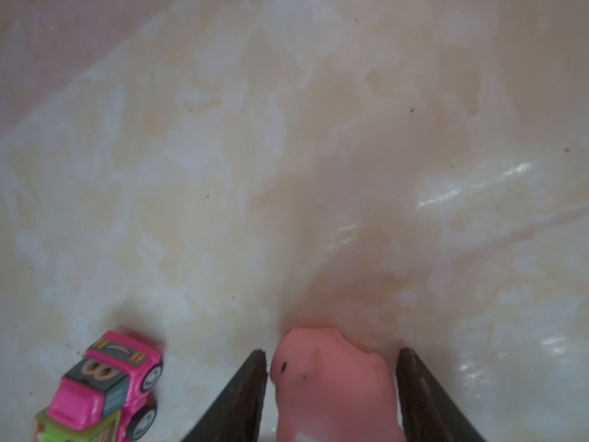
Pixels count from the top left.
> In the photo, is the pink pig near <330, 386> further right or further left than the pink truck near <100, 390>?
right
> If the gripper has to get away from the pink truck near <100, 390>, which way should it move vertically in the image, down or up?
up
